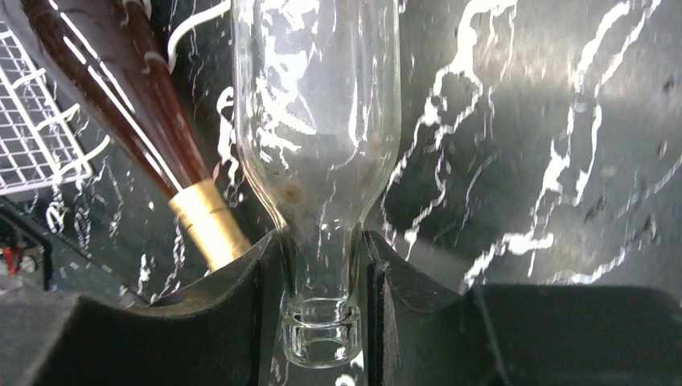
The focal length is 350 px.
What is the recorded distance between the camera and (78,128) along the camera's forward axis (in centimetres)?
30.8

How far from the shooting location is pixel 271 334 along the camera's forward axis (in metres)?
0.114

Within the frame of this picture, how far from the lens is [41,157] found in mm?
288

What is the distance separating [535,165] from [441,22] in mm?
84

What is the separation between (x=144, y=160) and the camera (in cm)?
21.4

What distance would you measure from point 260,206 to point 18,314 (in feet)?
0.703

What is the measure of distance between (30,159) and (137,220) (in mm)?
94

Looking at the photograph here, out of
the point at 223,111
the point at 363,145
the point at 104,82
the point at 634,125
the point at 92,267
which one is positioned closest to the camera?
the point at 363,145

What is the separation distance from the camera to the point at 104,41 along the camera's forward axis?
0.199 m

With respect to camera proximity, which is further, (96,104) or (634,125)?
(96,104)

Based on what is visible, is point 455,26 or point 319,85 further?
point 455,26

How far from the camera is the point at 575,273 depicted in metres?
0.171

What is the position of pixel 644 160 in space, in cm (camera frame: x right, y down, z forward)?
(13.2, -1.6, 15.0)

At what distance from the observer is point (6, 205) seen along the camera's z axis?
1.307ft

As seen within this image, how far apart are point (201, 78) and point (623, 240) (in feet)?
0.858

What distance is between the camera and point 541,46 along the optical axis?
0.511ft

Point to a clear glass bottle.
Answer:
(318, 104)

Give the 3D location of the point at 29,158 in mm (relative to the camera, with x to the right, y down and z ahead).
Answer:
(-255, -32, 281)
